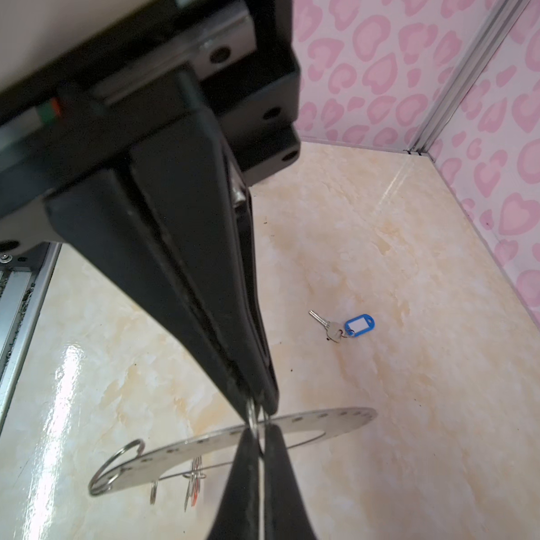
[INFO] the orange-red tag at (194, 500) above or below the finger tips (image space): below
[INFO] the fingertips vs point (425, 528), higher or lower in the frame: higher
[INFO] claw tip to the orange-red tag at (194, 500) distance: 9.5 inches
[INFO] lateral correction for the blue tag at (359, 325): right
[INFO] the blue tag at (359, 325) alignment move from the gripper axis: 5.6 inches to the right, then 6.3 inches down
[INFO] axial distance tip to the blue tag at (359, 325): 10.8 inches
